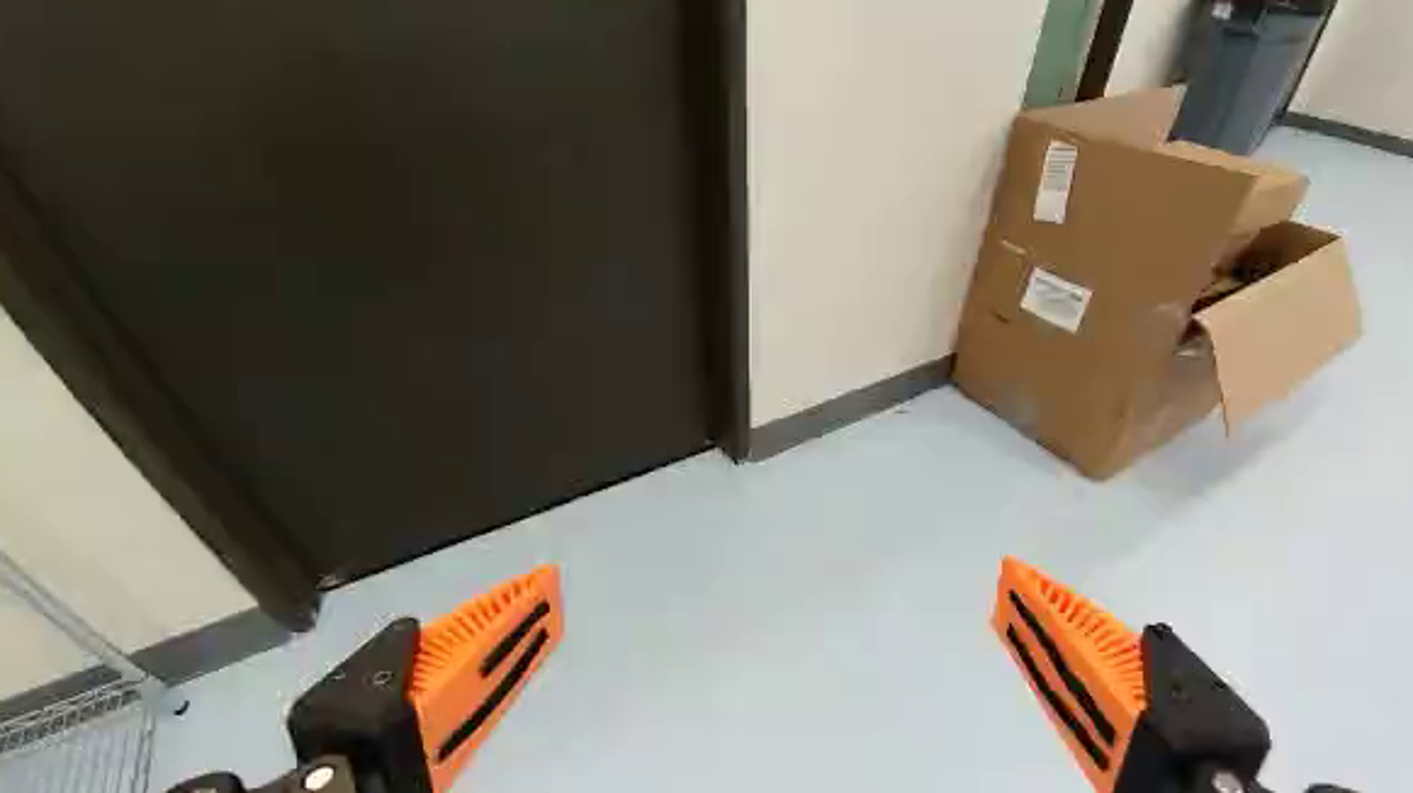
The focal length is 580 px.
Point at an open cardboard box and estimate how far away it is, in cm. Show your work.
Position in the image: (1095, 285)
Endpoints: (999, 185), (1283, 398)
Size in the image = √((1283 − 999)² + (398 − 185)²) = 355 px
Physical size ≈ 72.5 cm
Distance from the camera = focal length × physical size / size in the image = 580 × 72.5 / 355 = 118.5 cm
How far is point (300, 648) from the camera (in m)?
1.049
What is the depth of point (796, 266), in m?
1.177
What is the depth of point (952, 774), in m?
0.885
